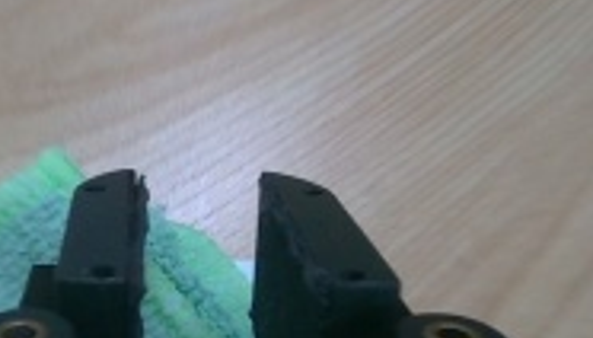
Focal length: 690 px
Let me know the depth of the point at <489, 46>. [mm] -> 196 millimetres
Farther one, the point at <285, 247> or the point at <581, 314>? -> the point at <581, 314>
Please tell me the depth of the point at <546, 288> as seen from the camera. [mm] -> 163 millimetres
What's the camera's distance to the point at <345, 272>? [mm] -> 78 millimetres
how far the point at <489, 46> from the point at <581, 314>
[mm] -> 72 millimetres
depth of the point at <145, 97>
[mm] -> 154 millimetres
